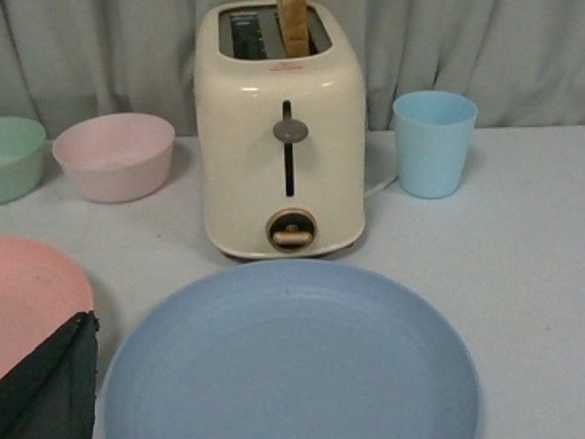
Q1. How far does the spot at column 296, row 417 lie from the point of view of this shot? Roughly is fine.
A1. Judging by eye, the spot at column 296, row 417 is 40 cm from the camera.

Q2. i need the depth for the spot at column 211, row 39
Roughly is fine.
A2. In this image, the depth of the spot at column 211, row 39 is roughly 52 cm.

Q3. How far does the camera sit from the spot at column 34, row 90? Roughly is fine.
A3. From where the picture was taken, the spot at column 34, row 90 is about 66 cm away.

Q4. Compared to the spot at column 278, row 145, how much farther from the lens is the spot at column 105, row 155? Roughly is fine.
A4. The camera's distance to the spot at column 105, row 155 is greater than its distance to the spot at column 278, row 145 by 20 cm.

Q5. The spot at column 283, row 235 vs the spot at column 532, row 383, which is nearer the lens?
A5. Of the spot at column 283, row 235 and the spot at column 532, row 383, nearest the camera position is the spot at column 532, row 383.

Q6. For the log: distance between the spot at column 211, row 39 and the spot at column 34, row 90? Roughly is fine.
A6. Measured in 3D, the distance from the spot at column 211, row 39 to the spot at column 34, row 90 is 25 cm.

